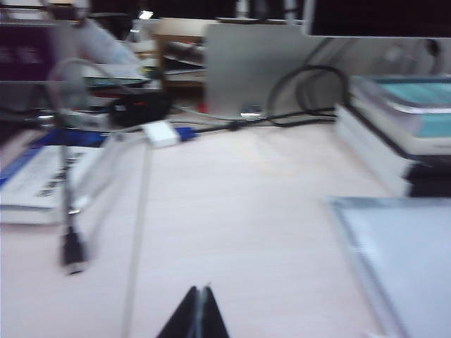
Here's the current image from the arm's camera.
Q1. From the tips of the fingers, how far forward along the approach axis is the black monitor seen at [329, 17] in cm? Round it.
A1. 34 centimetres

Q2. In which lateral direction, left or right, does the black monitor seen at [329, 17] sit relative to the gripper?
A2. right

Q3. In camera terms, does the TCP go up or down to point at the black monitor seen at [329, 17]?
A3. up

